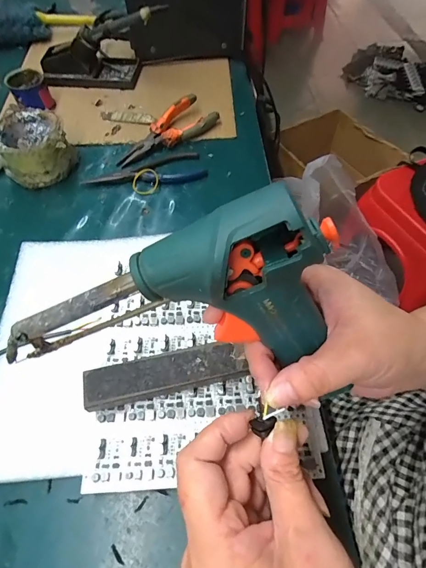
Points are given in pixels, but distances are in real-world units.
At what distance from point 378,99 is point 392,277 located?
1428 millimetres

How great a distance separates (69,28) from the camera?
0.639 metres

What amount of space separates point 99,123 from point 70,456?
0.449m

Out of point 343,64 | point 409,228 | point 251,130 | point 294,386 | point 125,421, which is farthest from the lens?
point 343,64

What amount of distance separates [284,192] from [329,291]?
0.077m

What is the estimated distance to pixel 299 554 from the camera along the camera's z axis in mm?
148

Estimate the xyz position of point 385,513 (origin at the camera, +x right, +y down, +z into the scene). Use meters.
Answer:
(0.128, 0.170, 0.258)

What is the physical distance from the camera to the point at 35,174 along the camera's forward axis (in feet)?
1.424

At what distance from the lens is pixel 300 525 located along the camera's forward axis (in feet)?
0.510

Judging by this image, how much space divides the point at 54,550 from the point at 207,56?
683 millimetres

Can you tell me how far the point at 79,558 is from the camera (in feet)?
0.804

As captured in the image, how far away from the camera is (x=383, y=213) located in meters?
0.802

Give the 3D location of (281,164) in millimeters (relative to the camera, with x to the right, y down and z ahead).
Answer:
(190, -331, 965)

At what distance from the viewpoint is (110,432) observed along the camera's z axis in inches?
10.73

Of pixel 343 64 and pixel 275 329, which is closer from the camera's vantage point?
pixel 275 329

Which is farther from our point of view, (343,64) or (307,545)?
(343,64)

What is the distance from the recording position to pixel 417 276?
79.9 centimetres

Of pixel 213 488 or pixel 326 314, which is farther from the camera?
pixel 326 314

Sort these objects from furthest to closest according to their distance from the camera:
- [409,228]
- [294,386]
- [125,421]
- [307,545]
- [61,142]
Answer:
[409,228] > [61,142] > [125,421] > [294,386] > [307,545]

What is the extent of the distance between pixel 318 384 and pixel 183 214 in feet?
0.942

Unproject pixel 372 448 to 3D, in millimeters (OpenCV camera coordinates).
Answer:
(140, 143, 304)

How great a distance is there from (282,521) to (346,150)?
45.46 inches

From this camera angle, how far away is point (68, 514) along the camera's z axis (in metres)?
0.260
